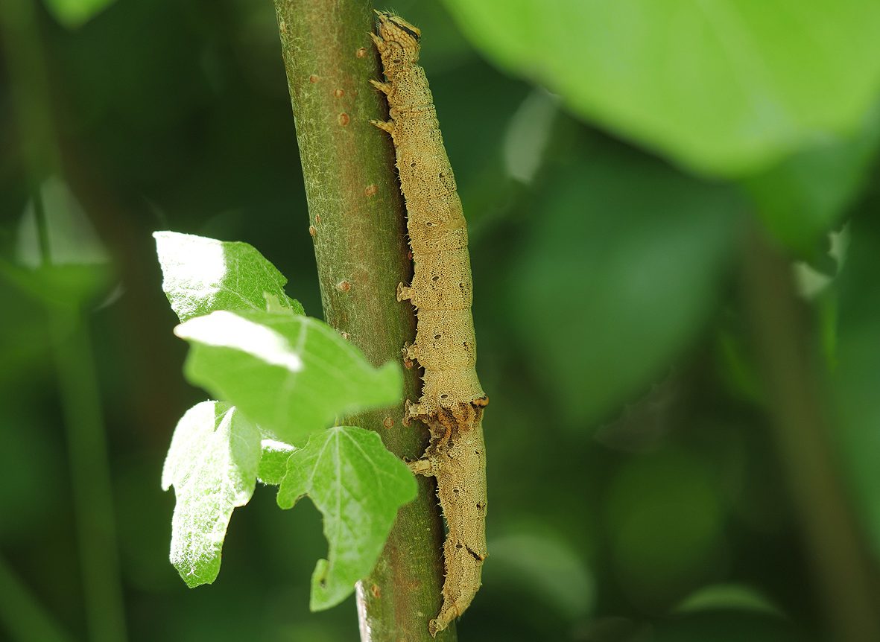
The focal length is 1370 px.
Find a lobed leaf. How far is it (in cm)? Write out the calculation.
Position in the image: (285, 370)
Edge pixels: (174, 331), (398, 400)
Size in the image = √((398 - 174)² + (400 - 331)²) = 234 px
True size ≈ 2.0 cm
Distance from the camera = focal length · true size / size in the image = 1370 · 2.0 / 234 = 11.7 cm
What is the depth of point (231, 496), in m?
0.142
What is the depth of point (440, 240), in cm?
17.0
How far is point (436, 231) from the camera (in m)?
0.170
